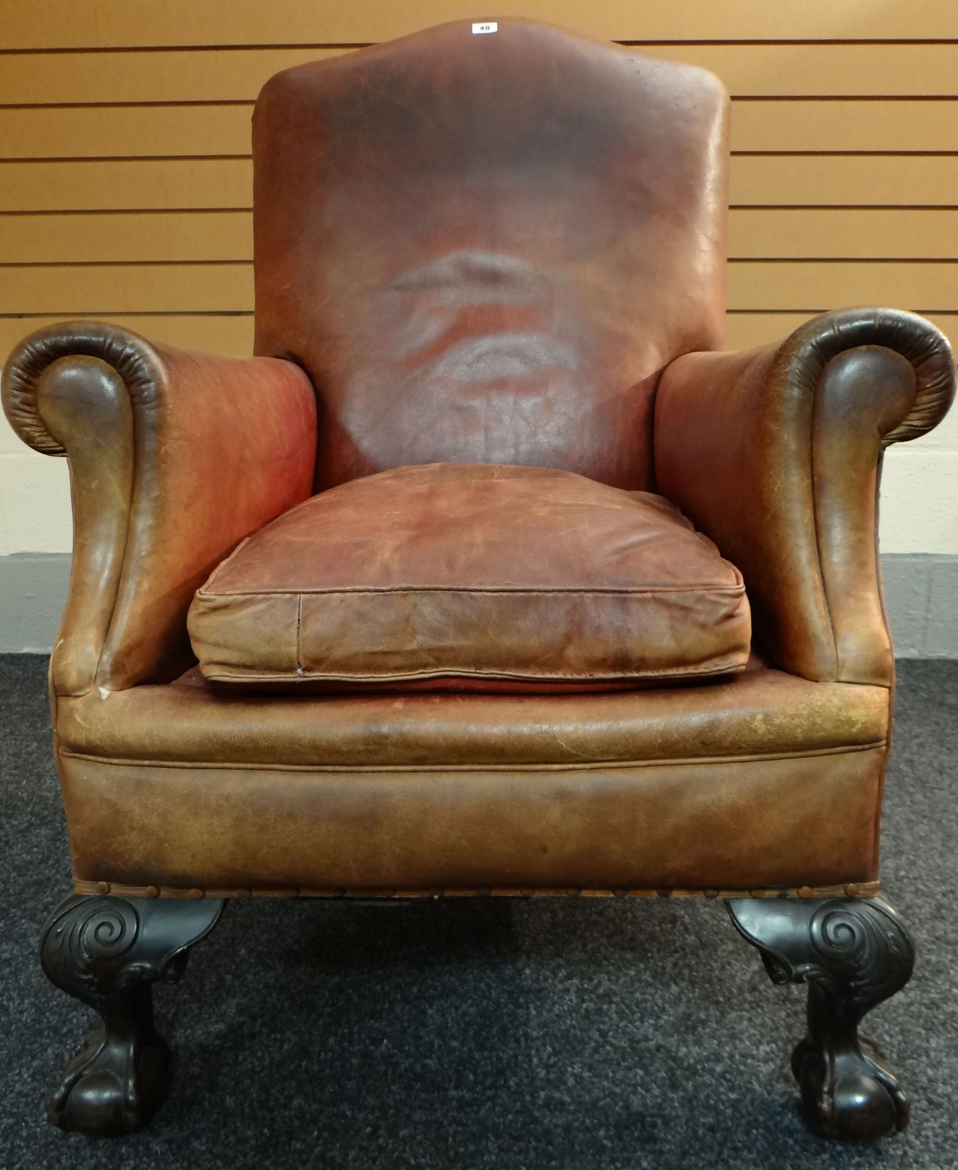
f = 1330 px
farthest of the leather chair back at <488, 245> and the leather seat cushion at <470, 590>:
The leather chair back.
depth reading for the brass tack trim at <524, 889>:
115.8 centimeters.
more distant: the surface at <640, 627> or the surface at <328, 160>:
The surface at <328, 160>.
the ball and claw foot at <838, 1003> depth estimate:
117.2 centimeters.
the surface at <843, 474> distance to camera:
115.2 centimeters.
